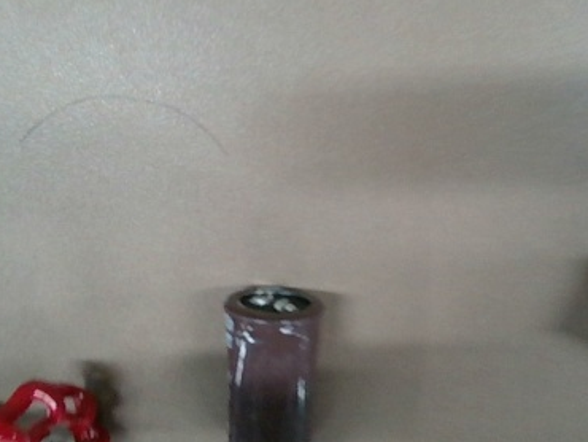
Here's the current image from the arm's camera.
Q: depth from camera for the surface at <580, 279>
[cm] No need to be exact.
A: 19
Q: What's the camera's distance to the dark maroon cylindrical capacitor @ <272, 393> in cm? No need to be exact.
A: 18
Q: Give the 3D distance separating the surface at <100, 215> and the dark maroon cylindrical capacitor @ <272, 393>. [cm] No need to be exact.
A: 8
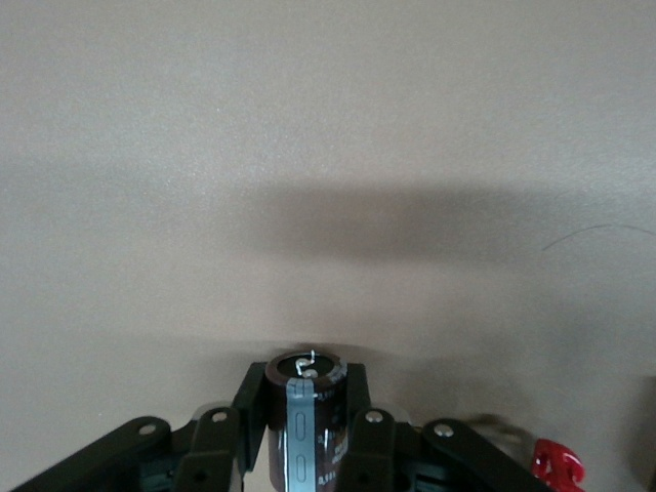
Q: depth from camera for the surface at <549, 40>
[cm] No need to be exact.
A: 15
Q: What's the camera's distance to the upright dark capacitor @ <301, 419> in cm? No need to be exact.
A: 13
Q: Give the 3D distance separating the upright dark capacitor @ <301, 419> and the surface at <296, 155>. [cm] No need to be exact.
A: 10
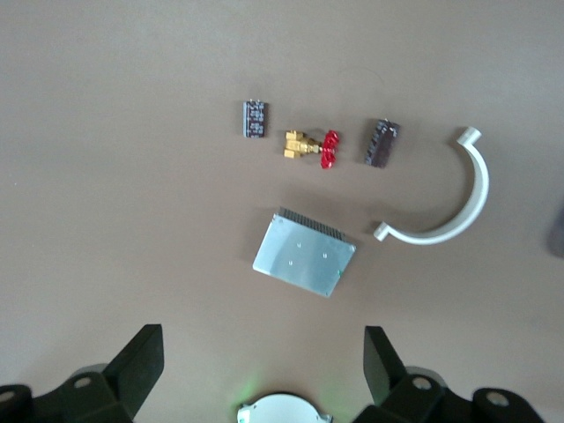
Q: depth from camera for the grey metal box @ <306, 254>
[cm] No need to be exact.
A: 51
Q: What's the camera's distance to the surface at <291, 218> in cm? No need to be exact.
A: 50
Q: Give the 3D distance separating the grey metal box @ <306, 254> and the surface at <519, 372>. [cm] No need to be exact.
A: 46
